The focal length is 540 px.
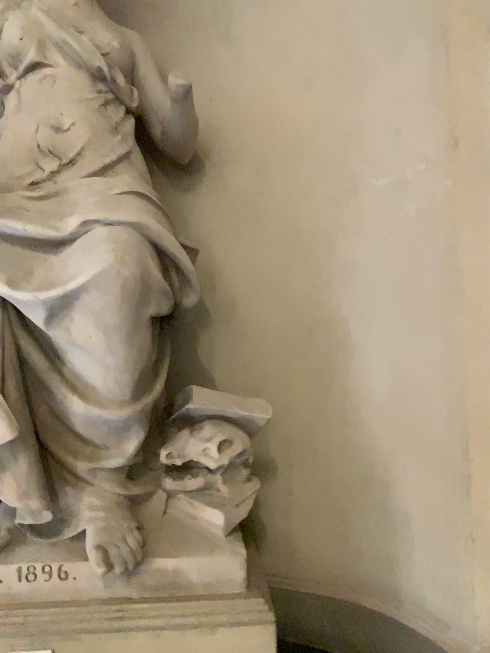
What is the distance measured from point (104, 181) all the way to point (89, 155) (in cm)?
22

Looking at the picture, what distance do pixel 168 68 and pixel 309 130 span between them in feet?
3.17

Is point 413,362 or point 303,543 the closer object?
point 413,362

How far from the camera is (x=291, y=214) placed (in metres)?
2.81

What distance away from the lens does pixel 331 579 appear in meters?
2.56

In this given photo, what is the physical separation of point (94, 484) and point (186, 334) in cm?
113

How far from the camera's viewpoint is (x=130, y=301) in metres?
1.76

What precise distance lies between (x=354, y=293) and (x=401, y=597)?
1336mm

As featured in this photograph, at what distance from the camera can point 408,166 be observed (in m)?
2.34

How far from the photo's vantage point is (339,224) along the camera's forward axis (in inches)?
105

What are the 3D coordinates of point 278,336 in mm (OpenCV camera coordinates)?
(166, 62, 2795)

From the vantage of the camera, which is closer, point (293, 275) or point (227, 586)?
point (227, 586)

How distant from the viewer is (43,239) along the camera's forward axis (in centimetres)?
183

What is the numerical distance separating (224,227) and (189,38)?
113 cm

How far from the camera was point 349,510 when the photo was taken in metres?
2.53

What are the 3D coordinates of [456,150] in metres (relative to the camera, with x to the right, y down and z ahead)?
(0.82, -0.68, 2.11)

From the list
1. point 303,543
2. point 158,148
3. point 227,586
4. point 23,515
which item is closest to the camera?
point 23,515

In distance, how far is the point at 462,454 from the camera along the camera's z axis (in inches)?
79.6

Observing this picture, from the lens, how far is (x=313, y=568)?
2.61m

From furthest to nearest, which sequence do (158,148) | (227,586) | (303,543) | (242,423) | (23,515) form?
(158,148)
(303,543)
(242,423)
(227,586)
(23,515)

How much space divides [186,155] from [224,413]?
1.33 meters

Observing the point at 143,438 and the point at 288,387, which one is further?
the point at 288,387

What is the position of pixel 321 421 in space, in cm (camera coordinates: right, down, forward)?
(37, 47, 265)
